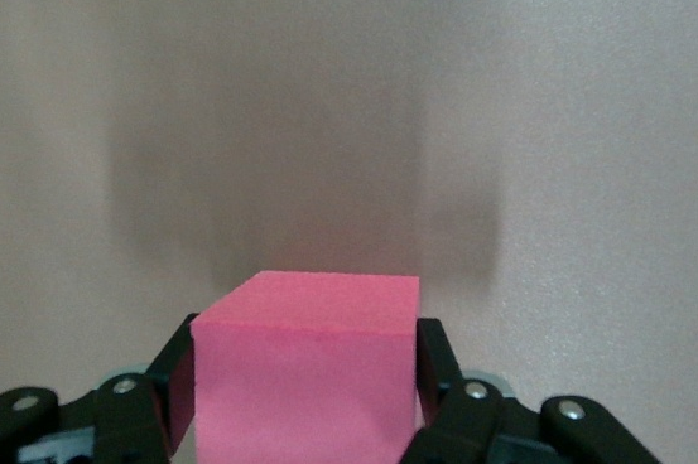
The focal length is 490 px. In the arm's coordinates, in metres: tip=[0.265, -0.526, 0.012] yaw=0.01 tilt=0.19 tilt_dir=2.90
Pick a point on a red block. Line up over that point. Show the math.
Red block: at (307, 367)
Spot straight below the gripper: (314, 353)
Offset right in the picture ≈ 0.007 m
Offset up in the picture ≈ 0.011 m, ignoring height (the point only appears below the landing spot because of the viewpoint)
Picture right, in the arm's axes = (cos(yaw), sin(yaw)) = (cos(0.01), sin(0.01)) = (1.000, 0.010)
Picture up, in the arm's axes = (-sin(yaw), cos(yaw)) = (-0.010, 1.000)
Move = offset right × picture right + offset up × picture up = 0.007 × (1.000, 0.010) + 0.011 × (-0.010, 1.000) = (0.007, 0.011) m
Goal = tip + move = (0.265, -0.526) + (0.007, 0.011) = (0.272, -0.515) m
Length of the move = √(0.007² + 0.011²) = 0.013 m
Lined up before the move (within 0.02 m)? 0.013 < 0.02, so yes
